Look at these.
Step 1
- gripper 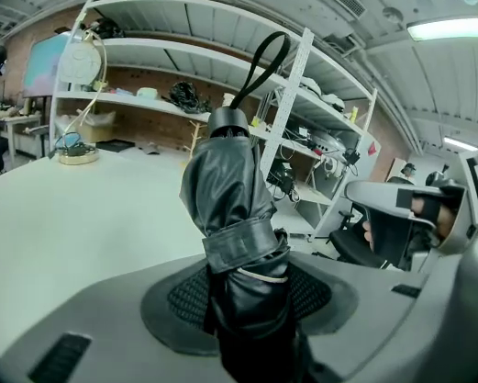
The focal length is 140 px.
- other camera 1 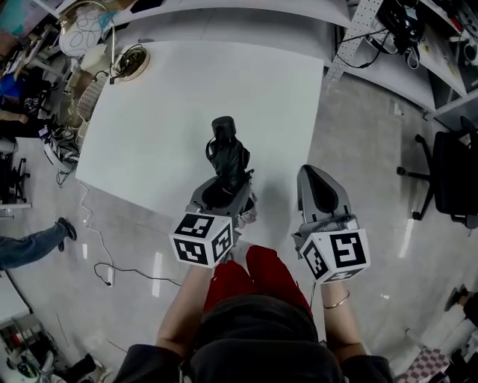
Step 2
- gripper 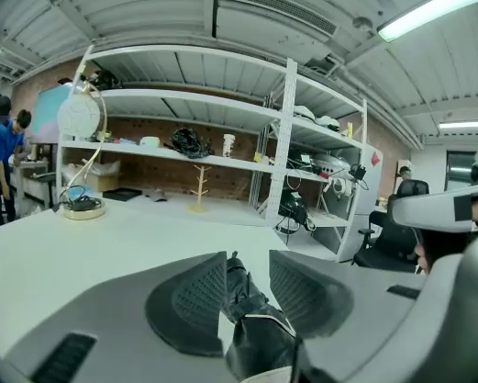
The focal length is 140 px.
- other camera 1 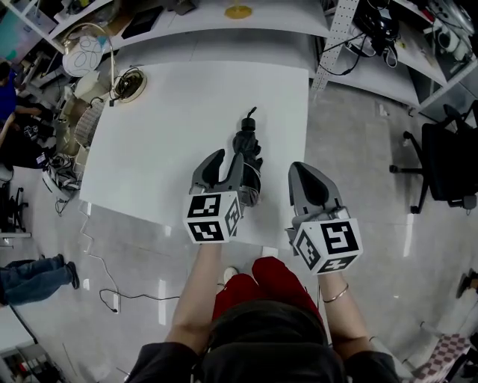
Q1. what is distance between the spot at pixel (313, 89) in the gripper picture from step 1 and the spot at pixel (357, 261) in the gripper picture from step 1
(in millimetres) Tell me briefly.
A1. Around 1411 millimetres.

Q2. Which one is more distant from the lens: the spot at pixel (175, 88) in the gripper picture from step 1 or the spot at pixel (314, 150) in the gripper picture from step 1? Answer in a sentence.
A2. My answer is the spot at pixel (314, 150) in the gripper picture from step 1.

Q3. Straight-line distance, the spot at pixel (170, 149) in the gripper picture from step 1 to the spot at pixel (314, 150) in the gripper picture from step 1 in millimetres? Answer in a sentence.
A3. I get 1389 millimetres.

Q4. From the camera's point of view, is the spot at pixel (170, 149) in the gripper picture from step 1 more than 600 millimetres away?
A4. yes

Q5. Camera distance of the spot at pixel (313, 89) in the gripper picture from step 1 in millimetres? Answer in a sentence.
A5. It's about 887 millimetres away.

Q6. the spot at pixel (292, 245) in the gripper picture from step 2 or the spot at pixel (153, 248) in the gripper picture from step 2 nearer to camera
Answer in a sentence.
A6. The spot at pixel (153, 248) in the gripper picture from step 2 is nearer.

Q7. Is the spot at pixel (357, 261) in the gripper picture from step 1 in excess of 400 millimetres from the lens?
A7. yes

